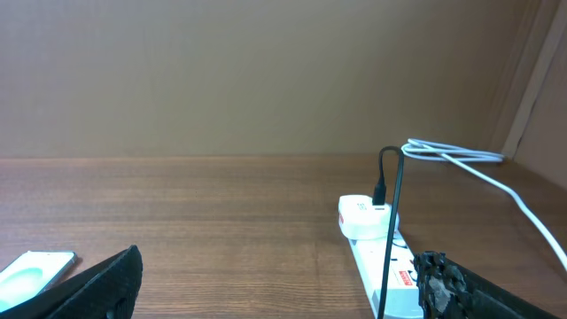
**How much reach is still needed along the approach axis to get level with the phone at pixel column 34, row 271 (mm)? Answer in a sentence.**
The fingertips would come level with the phone at pixel column 34, row 271 after a forward move of 167 mm.

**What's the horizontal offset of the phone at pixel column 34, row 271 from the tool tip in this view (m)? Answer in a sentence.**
With respect to the gripper tips, the lateral displacement of the phone at pixel column 34, row 271 is 0.281 m left.

